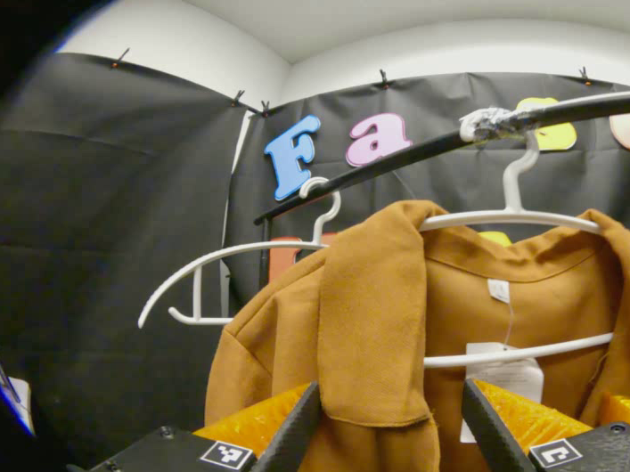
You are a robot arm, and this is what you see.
Input: Estimate the distance between the camera and the spot at pixel (216, 287). (in cm) Return JSON.
Output: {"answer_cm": 92.6}
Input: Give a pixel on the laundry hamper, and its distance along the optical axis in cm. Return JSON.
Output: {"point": null, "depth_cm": null}
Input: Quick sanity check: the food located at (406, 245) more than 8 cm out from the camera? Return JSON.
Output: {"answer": null}
